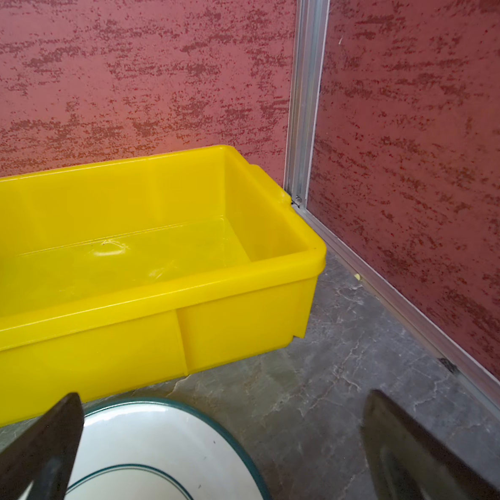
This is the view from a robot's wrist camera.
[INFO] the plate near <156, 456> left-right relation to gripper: left
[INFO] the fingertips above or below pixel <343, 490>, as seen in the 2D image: above
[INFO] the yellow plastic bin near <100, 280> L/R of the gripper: left
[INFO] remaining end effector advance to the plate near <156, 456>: 4.3 cm
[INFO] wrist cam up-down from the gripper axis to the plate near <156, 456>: down by 10.3 cm
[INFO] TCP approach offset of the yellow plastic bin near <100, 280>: 20.9 cm
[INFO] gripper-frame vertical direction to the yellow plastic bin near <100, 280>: down
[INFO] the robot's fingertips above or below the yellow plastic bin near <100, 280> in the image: below
